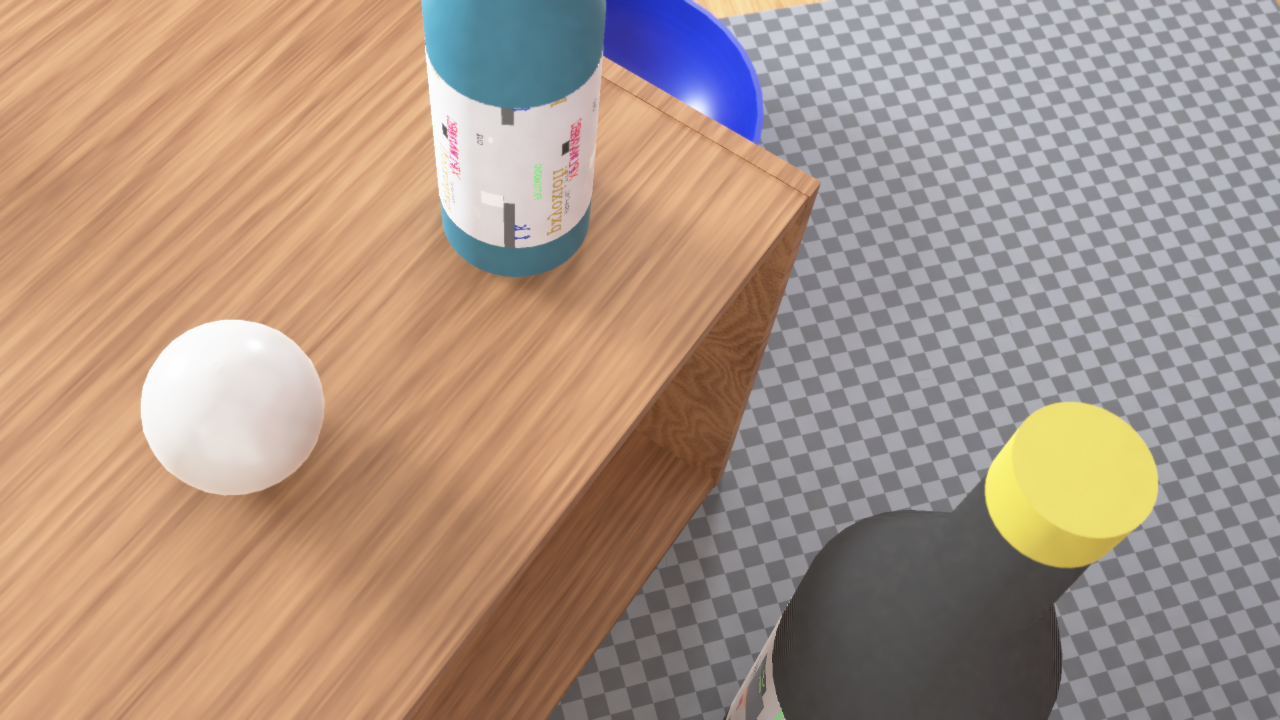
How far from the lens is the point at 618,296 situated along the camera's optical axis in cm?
36.5

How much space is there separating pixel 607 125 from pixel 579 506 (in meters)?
0.22

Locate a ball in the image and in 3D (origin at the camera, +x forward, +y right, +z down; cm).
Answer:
(232, 407), at (29.5, -9.3, 1.1)

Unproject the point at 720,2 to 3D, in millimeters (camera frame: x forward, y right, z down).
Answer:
(1662, 104, -461)

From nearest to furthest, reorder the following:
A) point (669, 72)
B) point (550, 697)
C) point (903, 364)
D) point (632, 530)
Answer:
point (550, 697)
point (632, 530)
point (903, 364)
point (669, 72)

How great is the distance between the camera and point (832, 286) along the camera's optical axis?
0.64 m

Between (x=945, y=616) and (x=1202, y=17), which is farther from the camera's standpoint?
(x=1202, y=17)

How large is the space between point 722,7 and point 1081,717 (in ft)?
4.17

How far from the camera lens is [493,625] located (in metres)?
0.53

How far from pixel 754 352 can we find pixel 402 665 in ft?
0.67

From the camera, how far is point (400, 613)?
316mm

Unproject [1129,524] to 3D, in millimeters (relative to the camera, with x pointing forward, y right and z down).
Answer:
(254, 97, 32)

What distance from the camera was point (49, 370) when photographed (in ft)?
1.11

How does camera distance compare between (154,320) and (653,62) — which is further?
(653,62)

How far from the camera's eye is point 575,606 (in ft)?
1.77

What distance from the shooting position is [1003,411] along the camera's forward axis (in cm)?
61.1

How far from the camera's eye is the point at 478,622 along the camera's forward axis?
1.041 feet

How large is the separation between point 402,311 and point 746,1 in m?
1.40
